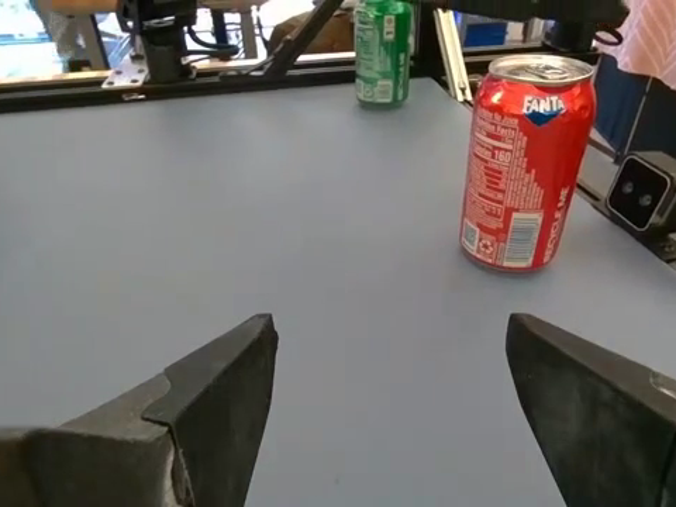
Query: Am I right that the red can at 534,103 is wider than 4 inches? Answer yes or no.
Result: no
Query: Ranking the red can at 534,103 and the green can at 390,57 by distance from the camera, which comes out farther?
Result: green can
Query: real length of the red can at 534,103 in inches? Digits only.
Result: 5.2
